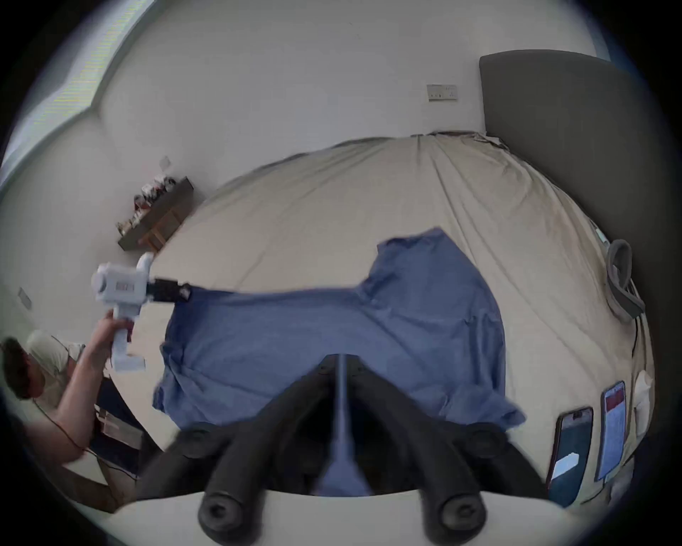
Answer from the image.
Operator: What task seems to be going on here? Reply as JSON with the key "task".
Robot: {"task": "handling a blue garment on a bed, possibly to spread or fold it"}
Operator: If you measured straight from point (421, 148) to the shirt at (333, 332) with a ruler, what would you get? Measure in millimetres. Answer in JSON.
Robot: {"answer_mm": 716}
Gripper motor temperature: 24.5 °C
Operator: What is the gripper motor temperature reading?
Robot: 24.5 °C
Operator: Straight-line distance, point (252, 213) to point (310, 178)? Measure in millimetres. Answer in JSON.
Robot: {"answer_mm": 218}
Operator: Distance of the shirt at (333, 332) from the lens? Measure in millimetres. Answer in JSON.
Robot: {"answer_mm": 259}
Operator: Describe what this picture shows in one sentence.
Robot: A wrist or gripper camera looks over a bed with a beige sheet and a blue garment spread out on it, while a person at the left holds a white handheld gripper at one end of the garment and two phones lie at the right.
Operator: How much further from the camera does point (284, 138) appear to be than point (421, 148)? Measure in millimetres. Answer in JSON.
Robot: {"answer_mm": 349}
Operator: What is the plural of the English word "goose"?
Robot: Geese
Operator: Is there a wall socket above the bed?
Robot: Yes, there is.
